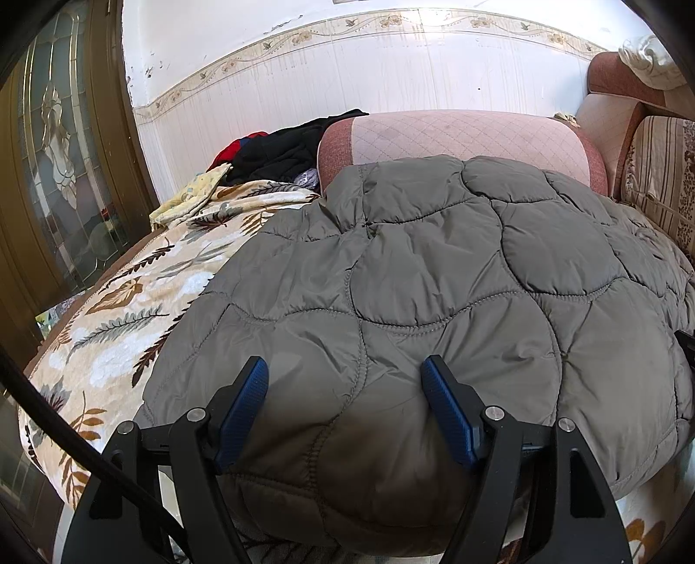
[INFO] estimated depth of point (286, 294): 17 centimeters
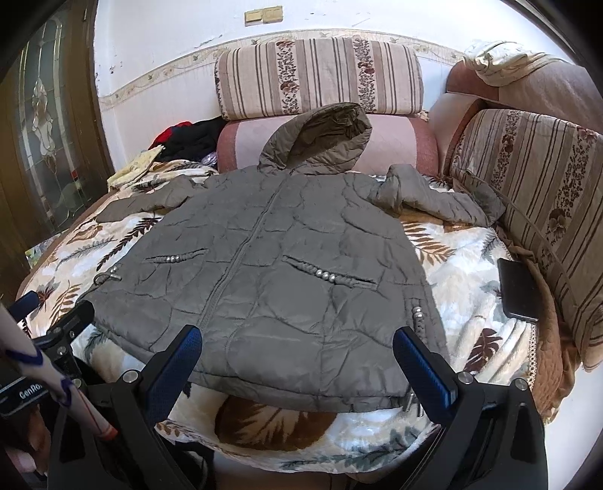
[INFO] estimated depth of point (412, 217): 46 centimeters
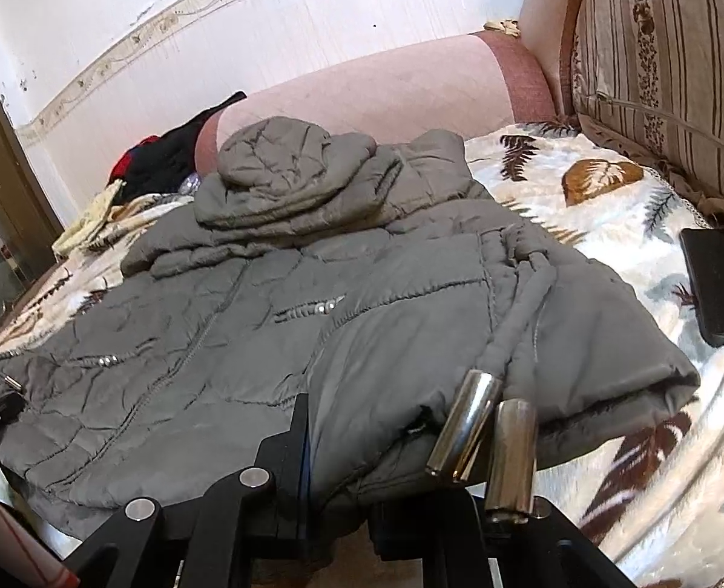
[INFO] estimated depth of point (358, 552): 16 centimeters
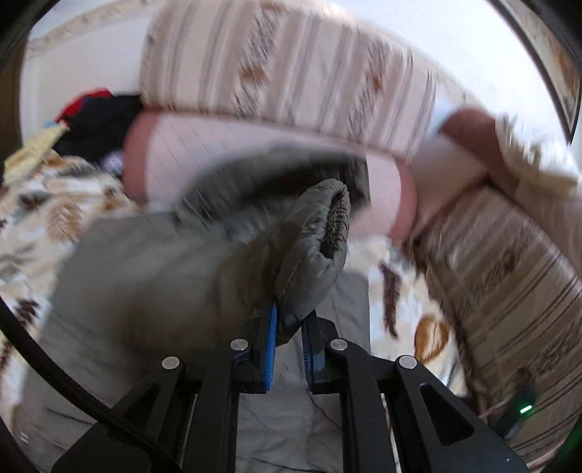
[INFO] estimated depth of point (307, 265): 9 centimeters
